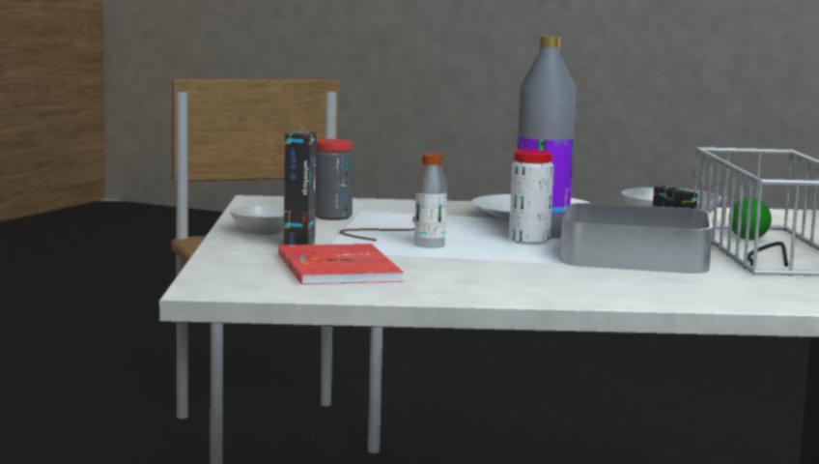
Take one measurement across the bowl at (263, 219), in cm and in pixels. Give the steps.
Actual size ≈ 7.7 cm
Opposite edges: (234, 219), (283, 219)
Size in pixels = 283 − 234 = 49 px
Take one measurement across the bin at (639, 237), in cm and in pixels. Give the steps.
Actual size ≈ 20.8 cm
Opposite edges: (561, 232), (710, 242)
Size in pixels = √((710 − 561)² + (242 − 232)²) = 149 px
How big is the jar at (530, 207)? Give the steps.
Actual size ≈ 14.2 cm
Opposite edges: (529, 244), (533, 150)
Size in pixels = √((533 − 529)² + (244 − 150)²) = 94 px
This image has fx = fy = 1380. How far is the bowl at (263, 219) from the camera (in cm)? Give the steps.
Distance from the camera = focal length × actual size ÷ size in pixels = 1380 × 7.7 ÷ 49 = 216.9 cm
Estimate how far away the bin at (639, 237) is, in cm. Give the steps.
Distance from the camera = focal length × actual size ÷ size in pixels = 1380 × 20.8 ÷ 149 = 192.6 cm
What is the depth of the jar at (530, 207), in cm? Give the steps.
Distance from the camera = focal length × actual size ÷ size in pixels = 1380 × 14.2 ÷ 94 = 208.5 cm
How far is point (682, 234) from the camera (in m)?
1.910
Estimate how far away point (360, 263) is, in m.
1.858
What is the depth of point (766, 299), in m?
1.774
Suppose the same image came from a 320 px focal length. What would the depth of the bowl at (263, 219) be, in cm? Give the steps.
Distance from the camera = focal length × actual size ÷ size in pixels = 320 × 7.7 ÷ 49 = 50.3 cm
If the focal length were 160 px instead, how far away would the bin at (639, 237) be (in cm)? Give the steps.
Distance from the camera = focal length × actual size ÷ size in pixels = 160 × 20.8 ÷ 149 = 22.3 cm
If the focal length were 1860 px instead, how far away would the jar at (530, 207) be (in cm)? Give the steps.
Distance from the camera = focal length × actual size ÷ size in pixels = 1860 × 14.2 ÷ 94 = 281.0 cm
